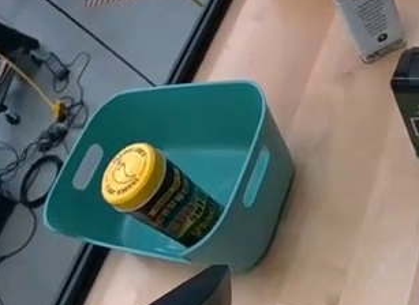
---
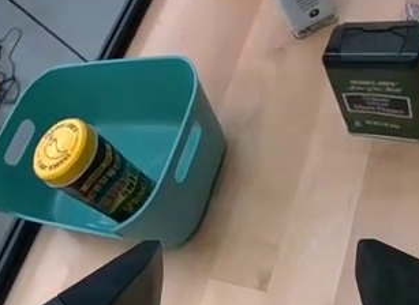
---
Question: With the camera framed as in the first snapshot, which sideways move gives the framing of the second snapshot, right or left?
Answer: right

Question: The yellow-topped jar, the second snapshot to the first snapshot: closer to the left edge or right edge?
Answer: right edge

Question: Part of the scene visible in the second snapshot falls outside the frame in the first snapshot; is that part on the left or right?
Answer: right

